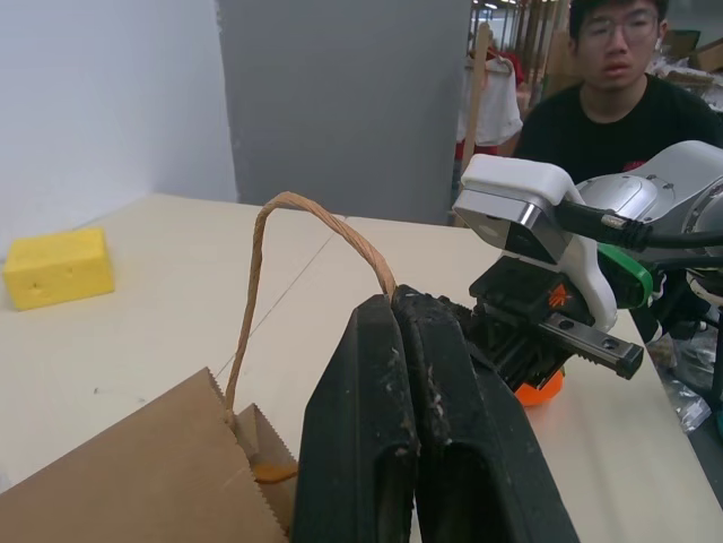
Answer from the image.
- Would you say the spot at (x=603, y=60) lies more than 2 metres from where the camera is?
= no
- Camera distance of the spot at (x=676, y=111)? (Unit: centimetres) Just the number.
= 88.9
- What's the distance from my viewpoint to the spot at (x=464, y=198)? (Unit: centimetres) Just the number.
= 19.5
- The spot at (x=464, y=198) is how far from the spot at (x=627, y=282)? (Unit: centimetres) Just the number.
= 11.0
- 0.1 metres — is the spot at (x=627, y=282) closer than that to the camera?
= no
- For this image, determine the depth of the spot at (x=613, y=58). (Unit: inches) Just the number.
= 33.6
